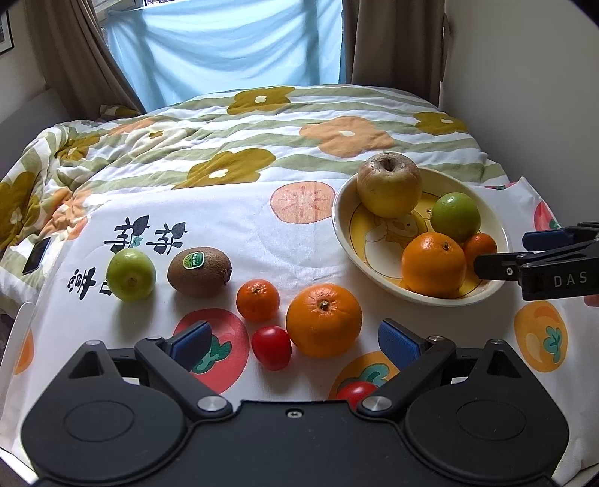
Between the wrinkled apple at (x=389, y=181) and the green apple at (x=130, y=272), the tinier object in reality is the green apple.
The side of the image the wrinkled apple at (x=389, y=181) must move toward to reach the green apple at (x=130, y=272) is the left.
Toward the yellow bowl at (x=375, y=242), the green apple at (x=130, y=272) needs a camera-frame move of 24 cm to the right, 3 cm up and 5 cm forward.
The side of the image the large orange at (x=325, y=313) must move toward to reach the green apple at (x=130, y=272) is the left.
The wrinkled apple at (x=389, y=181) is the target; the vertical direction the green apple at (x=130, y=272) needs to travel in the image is up.
